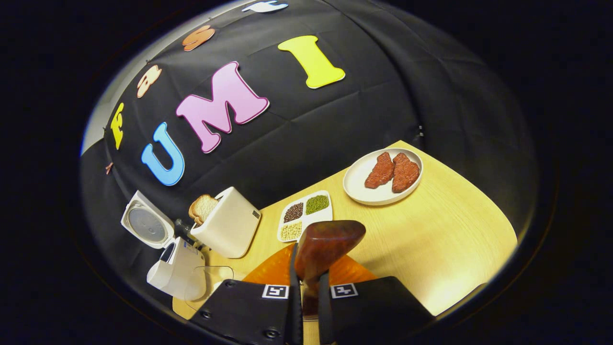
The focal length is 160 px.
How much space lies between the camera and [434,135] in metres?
0.470

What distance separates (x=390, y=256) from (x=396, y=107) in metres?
0.605

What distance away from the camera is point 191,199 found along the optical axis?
63.4cm

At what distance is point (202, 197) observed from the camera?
37.6cm

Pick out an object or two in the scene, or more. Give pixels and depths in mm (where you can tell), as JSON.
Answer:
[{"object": "wooden table", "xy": [430, 249]}, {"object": "plate", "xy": [357, 184], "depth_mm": 361}, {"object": "cooker", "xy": [175, 273]}]

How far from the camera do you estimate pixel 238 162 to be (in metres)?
0.570

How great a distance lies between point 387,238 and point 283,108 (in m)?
0.527

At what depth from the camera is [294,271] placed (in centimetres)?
8.5

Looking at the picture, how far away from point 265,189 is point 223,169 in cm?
20.4

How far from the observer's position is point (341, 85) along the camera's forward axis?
0.458 metres

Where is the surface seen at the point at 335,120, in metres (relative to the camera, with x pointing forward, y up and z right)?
(0.517, 0.230, 0.105)

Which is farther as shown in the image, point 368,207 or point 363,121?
point 363,121

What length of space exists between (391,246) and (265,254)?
0.968ft

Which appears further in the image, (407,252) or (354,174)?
(354,174)

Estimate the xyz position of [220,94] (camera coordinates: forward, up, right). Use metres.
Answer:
(0.442, 0.355, -0.333)

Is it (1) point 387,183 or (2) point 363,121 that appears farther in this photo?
(2) point 363,121

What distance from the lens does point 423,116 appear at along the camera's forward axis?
0.467 meters

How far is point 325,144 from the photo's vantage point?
0.556 metres
